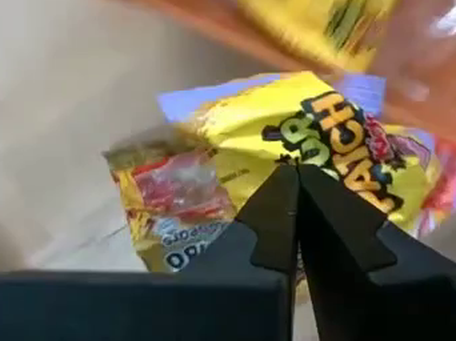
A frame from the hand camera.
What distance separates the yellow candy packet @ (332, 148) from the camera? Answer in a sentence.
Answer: Along the camera's viewing axis, the yellow candy packet @ (332, 148) is 0.122 m out.
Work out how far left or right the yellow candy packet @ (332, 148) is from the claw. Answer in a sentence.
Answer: The TCP must translate sideways to align with the yellow candy packet @ (332, 148), by 0.010 m to the right.
